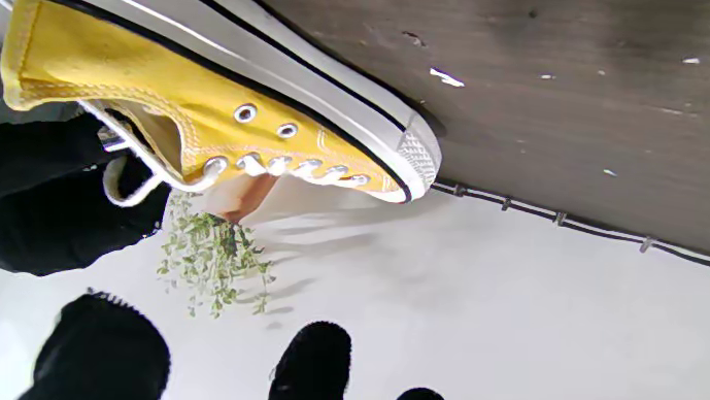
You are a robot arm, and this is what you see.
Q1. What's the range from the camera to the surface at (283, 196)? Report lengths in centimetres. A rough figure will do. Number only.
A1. 61

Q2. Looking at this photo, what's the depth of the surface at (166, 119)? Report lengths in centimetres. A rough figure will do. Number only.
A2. 22

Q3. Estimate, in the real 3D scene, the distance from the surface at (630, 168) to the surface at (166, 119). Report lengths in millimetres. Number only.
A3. 212

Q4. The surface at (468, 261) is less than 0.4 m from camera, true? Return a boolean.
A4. False

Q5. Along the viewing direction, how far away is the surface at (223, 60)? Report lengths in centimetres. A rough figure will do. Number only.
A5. 20

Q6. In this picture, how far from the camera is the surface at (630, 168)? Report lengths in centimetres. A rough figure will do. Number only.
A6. 27

